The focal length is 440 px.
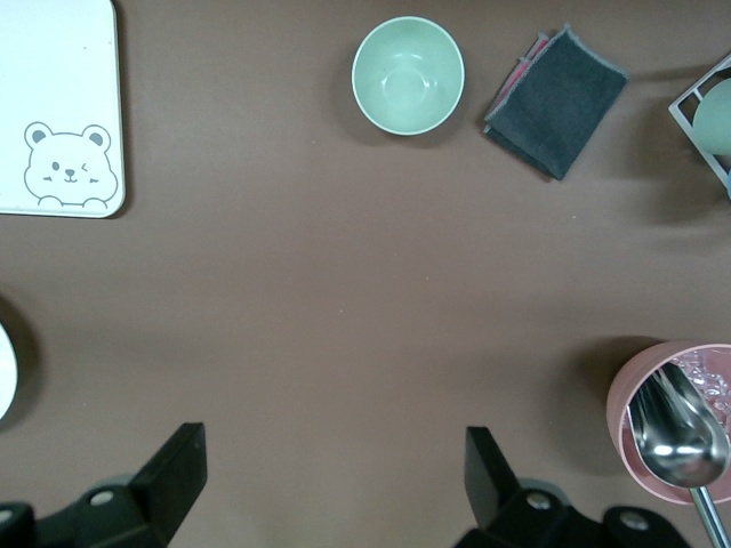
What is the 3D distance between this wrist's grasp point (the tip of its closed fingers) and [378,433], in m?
0.46

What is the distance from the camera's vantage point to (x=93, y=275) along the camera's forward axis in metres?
0.56

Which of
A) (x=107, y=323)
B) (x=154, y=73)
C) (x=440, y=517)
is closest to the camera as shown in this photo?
(x=154, y=73)

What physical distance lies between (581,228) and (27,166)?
2.250 ft

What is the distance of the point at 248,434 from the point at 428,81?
50.5cm

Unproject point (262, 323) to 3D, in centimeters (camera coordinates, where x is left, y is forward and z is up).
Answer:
(13.7, 57.1, -6.2)

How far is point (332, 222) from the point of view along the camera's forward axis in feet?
1.80

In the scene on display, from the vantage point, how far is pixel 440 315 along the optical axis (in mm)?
566

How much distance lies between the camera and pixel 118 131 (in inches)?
20.79

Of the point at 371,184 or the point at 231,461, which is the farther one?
the point at 231,461

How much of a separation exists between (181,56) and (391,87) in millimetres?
251

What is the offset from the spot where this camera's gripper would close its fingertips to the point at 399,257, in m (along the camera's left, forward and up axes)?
(-0.049, 0.390, 0.083)

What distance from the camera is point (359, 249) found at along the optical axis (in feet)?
1.81

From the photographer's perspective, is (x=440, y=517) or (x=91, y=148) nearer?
(x=91, y=148)

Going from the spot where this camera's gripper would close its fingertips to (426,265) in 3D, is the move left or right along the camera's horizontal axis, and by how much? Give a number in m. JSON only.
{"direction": "right", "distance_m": 0.084}

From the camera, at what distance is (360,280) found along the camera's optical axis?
0.56 metres

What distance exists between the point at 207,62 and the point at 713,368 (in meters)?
0.71

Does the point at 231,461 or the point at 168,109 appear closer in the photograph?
the point at 168,109

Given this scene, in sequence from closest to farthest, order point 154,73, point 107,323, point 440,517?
1. point 154,73
2. point 107,323
3. point 440,517

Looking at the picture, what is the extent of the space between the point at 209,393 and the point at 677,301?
620 mm

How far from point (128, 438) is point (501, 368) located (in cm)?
51.4

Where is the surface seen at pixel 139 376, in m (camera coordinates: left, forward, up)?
(0.304, 0.585, -0.134)

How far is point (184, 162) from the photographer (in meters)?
0.54

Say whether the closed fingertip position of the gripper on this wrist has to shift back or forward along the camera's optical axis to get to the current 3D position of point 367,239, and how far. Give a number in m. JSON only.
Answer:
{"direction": "forward", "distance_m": 0.387}

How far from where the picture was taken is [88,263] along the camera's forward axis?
56.0 centimetres

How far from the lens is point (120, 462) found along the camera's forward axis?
0.61 meters

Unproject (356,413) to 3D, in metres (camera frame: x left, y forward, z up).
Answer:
(0.015, 0.590, -0.184)
